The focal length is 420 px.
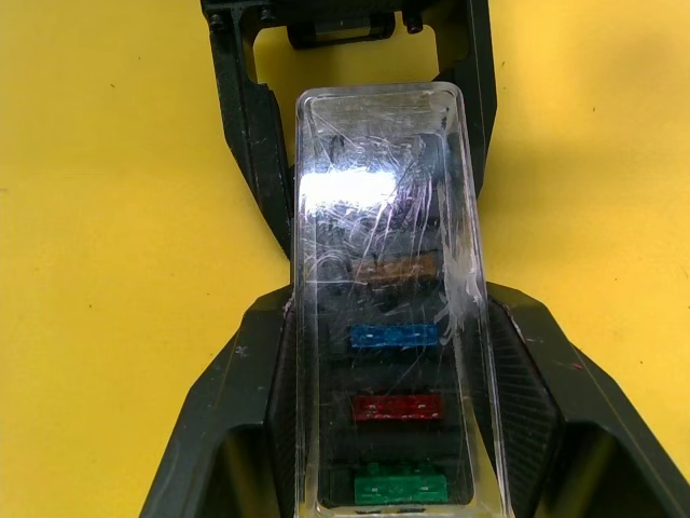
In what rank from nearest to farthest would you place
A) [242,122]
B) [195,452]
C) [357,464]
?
[195,452]
[357,464]
[242,122]

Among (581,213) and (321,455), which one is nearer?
(321,455)

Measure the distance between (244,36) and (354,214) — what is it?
62mm

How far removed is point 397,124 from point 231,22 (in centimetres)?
5.5

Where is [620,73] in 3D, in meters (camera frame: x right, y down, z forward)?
(0.098, -0.065, 0.148)

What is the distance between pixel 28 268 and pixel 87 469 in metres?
0.063

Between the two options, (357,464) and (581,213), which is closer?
(357,464)

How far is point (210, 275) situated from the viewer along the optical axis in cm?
12.7

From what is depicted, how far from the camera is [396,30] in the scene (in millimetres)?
150

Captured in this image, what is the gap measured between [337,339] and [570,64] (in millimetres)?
134

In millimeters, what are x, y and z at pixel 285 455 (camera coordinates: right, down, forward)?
(-10, 32, 67)

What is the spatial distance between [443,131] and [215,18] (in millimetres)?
67

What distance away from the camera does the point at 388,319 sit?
8.4 centimetres

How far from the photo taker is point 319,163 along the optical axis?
0.094 metres

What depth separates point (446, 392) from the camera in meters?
0.080

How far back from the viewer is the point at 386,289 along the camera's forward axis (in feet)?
0.282

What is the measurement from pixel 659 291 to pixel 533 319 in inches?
3.30

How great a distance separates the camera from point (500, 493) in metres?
0.075

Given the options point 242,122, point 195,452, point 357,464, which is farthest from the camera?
point 242,122

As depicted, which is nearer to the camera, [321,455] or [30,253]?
[321,455]

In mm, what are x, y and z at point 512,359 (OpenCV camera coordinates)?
(28, 18, 71)

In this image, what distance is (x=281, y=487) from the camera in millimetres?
65

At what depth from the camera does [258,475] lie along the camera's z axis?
6.1cm
